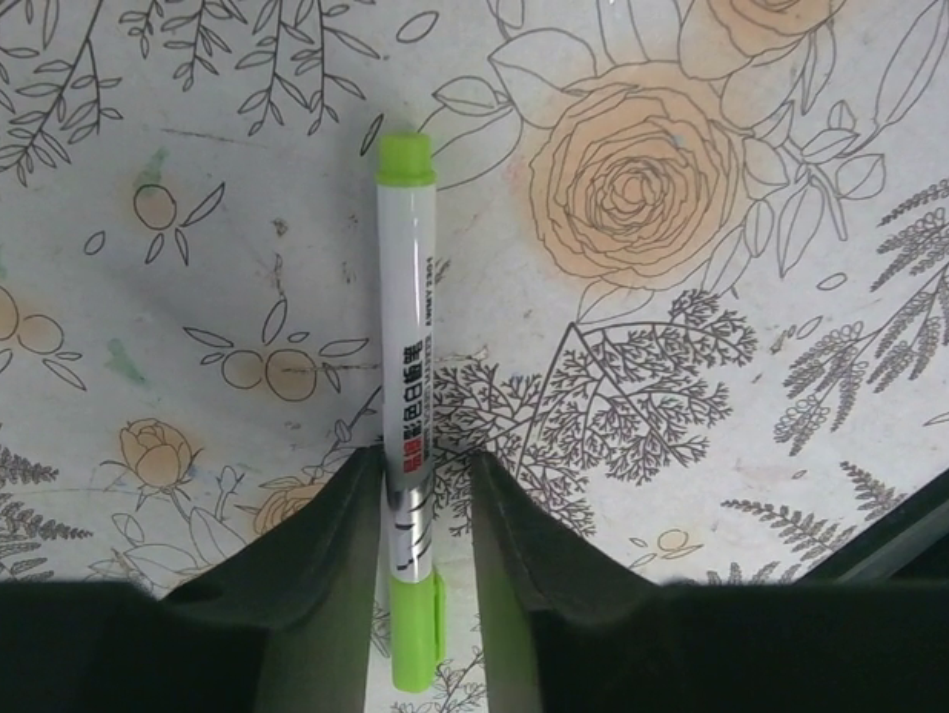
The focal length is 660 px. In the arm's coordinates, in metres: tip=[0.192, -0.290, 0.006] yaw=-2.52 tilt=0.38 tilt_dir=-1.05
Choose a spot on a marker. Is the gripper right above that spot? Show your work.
Marker: at (404, 175)
Going straight down, the gripper lands at: (428, 458)
Offset right in the image ~ -0.004 m
Offset up in the image ~ 0.065 m
Image right, in the arm's axes = (cos(yaw), sin(yaw)) = (cos(-2.52), sin(-2.52)) = (-0.813, -0.582)
Image up, in the arm's axes = (-sin(yaw), cos(yaw)) = (0.582, -0.813)
Move = offset right * image right + offset up * image up = -0.004 * (-0.813, -0.582) + 0.065 * (0.582, -0.813) = (0.041, -0.051) m
Target = tip + move = (0.192, -0.290) + (0.041, -0.051) = (0.233, -0.341) m
Length of the move = sqrt(0.041**2 + (-0.051)**2) = 0.065 m
Lined up (within 0.02 m)? 0.065 >= 0.02, so no
